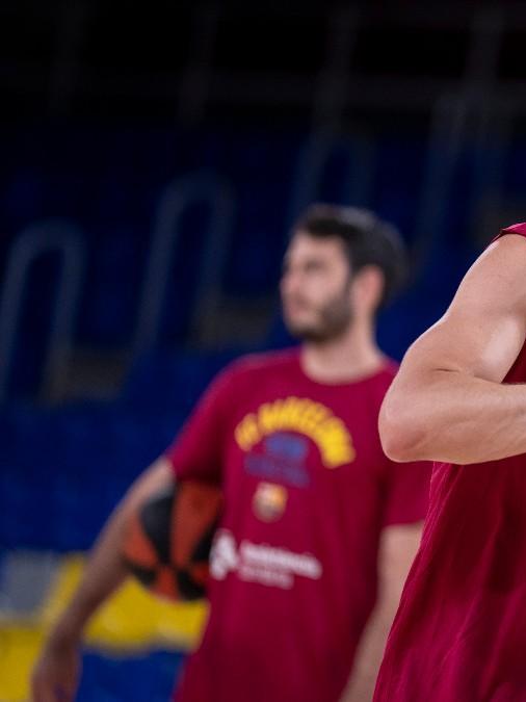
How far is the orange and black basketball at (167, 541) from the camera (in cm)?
935.9
